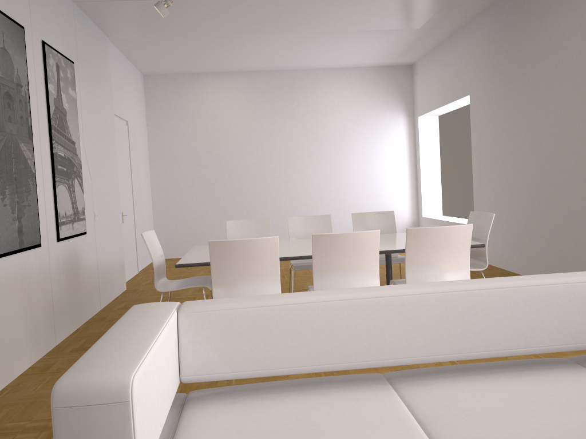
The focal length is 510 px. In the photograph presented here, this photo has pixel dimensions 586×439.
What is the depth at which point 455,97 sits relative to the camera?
26.2 ft

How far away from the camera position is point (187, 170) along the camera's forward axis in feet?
31.8

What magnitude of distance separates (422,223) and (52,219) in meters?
7.17

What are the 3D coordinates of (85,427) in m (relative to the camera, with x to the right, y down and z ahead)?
(-0.46, 0.48, 1.12)

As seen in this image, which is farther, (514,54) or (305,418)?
(514,54)

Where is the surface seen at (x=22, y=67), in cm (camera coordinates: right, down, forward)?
(-213, -111, 398)

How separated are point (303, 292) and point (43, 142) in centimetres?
340

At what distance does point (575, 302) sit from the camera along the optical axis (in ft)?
6.14

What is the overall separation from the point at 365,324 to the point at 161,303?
2.47ft

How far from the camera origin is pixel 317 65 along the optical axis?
955cm

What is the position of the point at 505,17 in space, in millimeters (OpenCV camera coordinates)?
(2644, -2390, 6327)

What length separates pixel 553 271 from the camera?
5621 mm

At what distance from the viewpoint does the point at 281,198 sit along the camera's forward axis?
9.86 m

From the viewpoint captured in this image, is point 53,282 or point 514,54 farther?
point 514,54

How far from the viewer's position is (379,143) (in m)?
9.97

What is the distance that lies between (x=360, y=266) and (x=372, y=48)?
5953 mm

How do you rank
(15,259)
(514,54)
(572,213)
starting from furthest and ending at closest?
(514,54) > (572,213) > (15,259)

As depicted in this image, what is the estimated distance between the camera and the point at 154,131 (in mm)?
9616

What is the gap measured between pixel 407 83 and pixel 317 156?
2304 mm

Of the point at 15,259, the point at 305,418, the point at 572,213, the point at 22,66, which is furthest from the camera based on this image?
the point at 572,213

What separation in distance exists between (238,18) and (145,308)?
16.7 feet

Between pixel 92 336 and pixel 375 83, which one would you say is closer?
pixel 92 336

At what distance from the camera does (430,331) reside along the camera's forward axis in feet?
5.97
